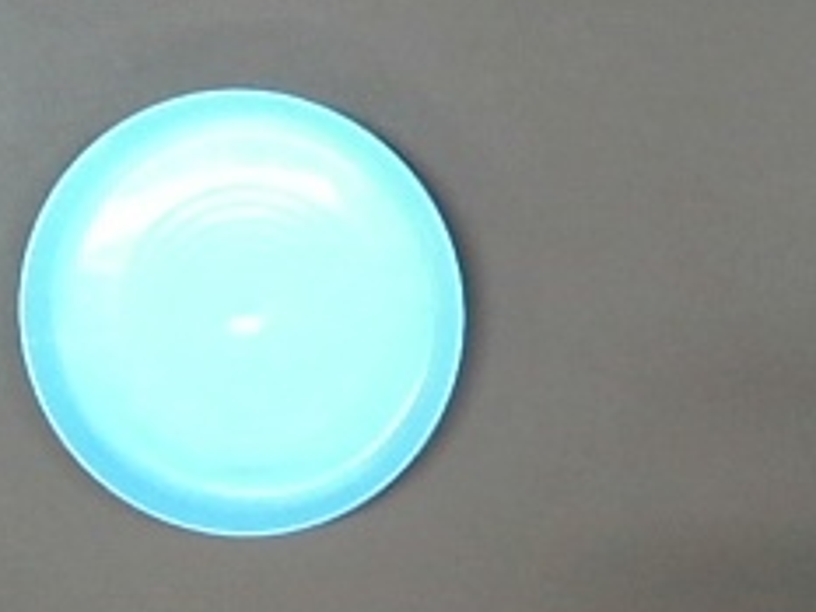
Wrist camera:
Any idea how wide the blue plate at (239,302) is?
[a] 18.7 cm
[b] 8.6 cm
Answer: a
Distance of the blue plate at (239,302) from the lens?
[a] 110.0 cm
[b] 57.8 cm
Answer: b
